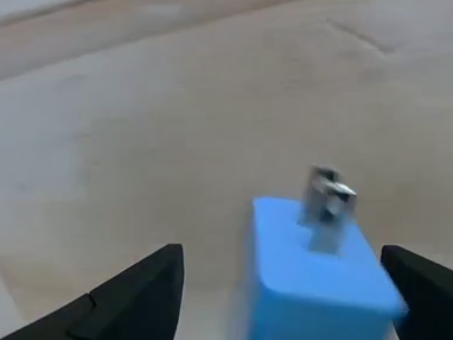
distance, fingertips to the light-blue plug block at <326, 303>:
31 mm
